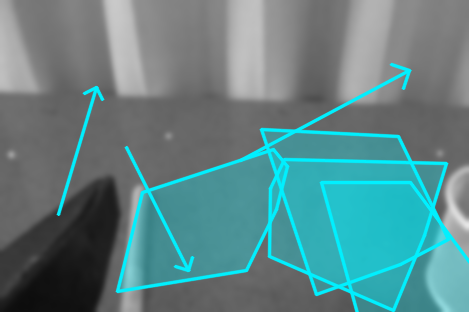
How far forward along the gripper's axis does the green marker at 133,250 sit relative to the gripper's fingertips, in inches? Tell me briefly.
9 inches more.
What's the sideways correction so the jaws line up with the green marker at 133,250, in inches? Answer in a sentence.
I'd say 5 inches left.
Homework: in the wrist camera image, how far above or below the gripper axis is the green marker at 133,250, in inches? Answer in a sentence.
Shift 10 inches down to line up.
